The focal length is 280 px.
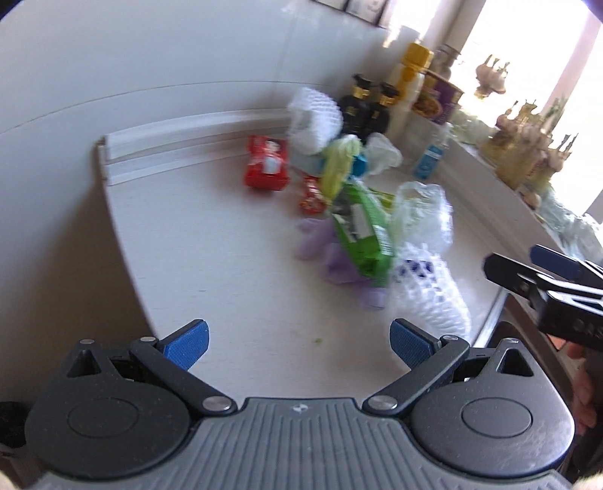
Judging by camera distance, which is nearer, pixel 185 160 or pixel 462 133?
pixel 185 160

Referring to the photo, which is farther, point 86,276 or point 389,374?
point 86,276

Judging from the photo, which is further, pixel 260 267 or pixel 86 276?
pixel 86 276

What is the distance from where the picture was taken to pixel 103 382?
56 millimetres

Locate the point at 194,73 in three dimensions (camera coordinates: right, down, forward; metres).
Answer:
(-0.125, -0.211, 0.259)

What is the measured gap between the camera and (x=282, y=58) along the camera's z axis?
31.7 cm

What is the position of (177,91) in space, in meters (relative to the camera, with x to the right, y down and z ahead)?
(-0.144, -0.190, 0.263)

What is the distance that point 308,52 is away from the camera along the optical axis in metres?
0.334

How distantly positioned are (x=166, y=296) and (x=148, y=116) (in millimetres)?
211

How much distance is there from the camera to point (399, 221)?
0.906ft

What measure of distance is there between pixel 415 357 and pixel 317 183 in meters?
0.289

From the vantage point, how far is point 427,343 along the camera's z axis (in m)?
0.096

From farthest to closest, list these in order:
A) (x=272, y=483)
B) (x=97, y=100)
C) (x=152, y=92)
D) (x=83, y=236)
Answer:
1. (x=83, y=236)
2. (x=152, y=92)
3. (x=97, y=100)
4. (x=272, y=483)

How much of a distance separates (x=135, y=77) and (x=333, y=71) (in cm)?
31.4

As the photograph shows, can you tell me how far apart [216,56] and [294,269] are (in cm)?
26.8

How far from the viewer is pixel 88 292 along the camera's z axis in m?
0.357

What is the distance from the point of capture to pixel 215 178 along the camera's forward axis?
32.3 cm

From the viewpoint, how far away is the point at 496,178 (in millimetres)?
428

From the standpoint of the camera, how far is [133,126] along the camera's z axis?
253 mm

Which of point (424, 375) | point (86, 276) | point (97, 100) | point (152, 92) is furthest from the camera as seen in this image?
point (86, 276)

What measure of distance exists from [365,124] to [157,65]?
1.149 ft

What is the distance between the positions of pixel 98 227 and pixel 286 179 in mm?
264

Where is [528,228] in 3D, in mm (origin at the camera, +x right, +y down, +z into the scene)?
(440, -48, 400)
